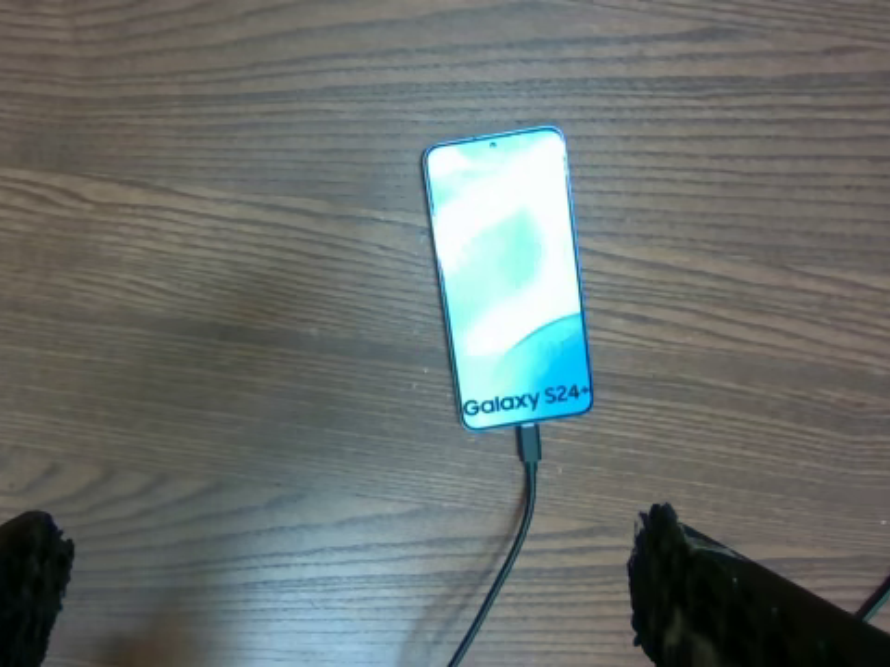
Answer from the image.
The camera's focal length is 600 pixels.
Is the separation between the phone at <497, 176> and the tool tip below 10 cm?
No.
